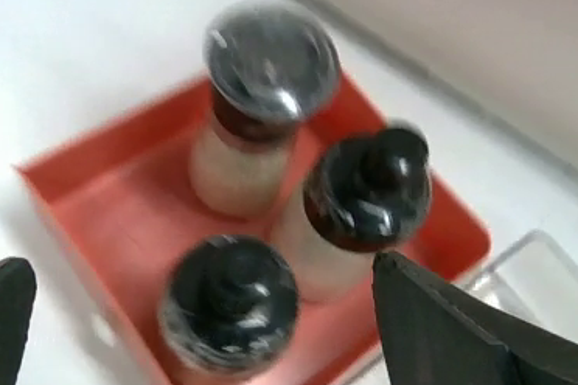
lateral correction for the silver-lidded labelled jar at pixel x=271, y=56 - 2.7cm right
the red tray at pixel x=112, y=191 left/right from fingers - 6.3cm left
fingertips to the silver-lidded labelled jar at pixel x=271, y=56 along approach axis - 14.4cm
